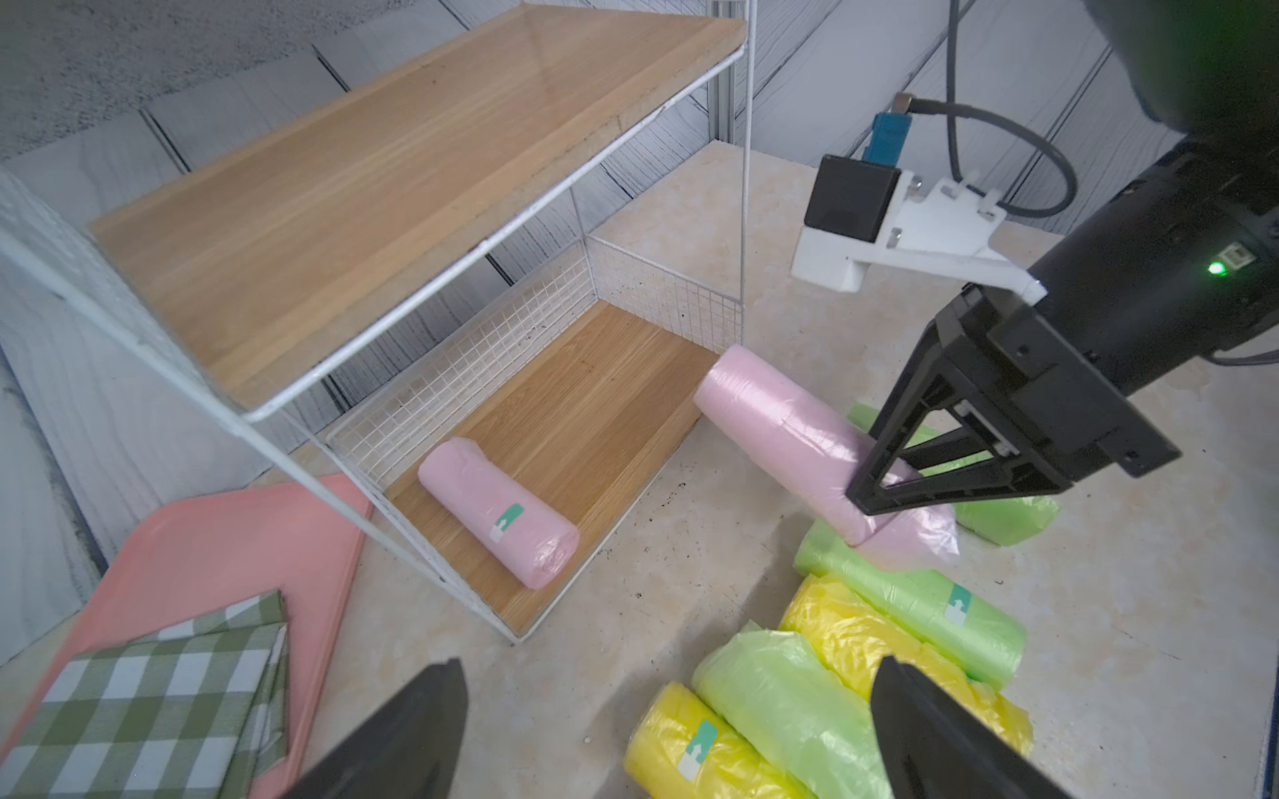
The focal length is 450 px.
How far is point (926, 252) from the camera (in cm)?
16.3
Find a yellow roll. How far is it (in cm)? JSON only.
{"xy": [850, 636], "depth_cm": 25.8}
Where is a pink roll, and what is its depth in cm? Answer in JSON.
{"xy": [521, 531], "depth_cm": 30.7}
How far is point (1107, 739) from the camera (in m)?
0.258
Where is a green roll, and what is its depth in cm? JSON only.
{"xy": [974, 634], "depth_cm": 25.4}
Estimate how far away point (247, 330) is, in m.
0.147
